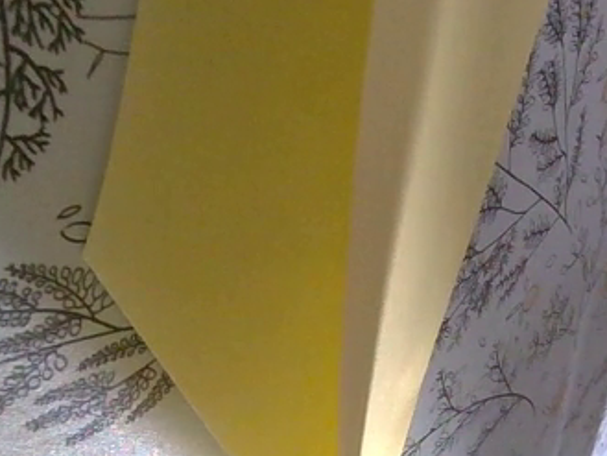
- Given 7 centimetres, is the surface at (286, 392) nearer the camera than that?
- Nope.
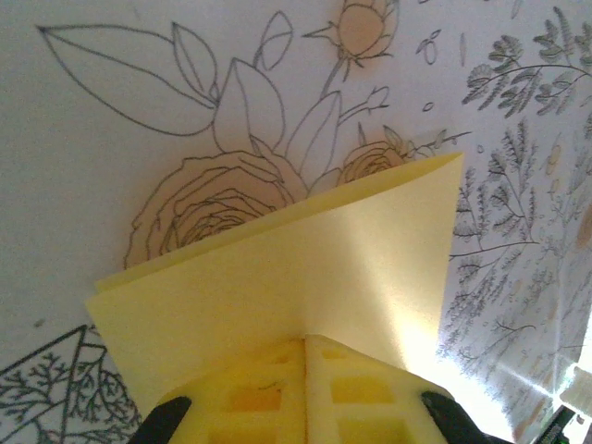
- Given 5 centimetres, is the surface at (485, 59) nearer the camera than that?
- Nope.
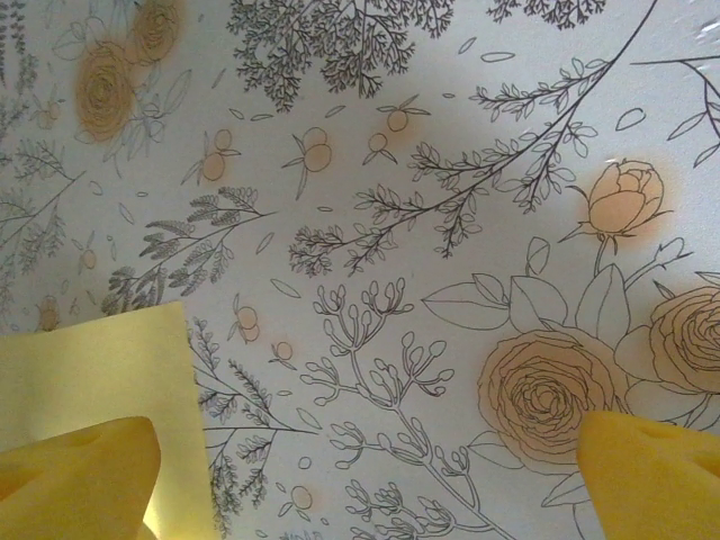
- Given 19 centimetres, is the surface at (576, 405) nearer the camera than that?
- Yep.
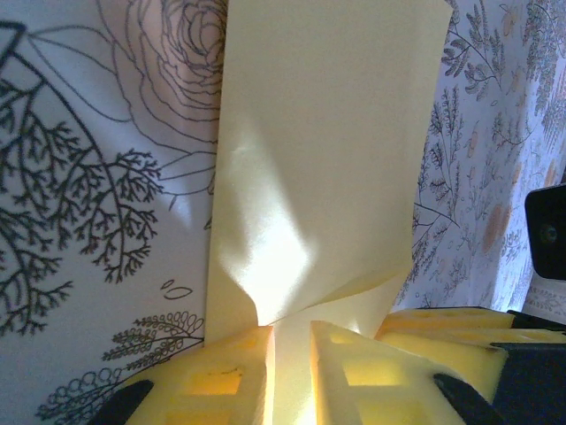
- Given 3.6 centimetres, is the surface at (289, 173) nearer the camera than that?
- Nope.
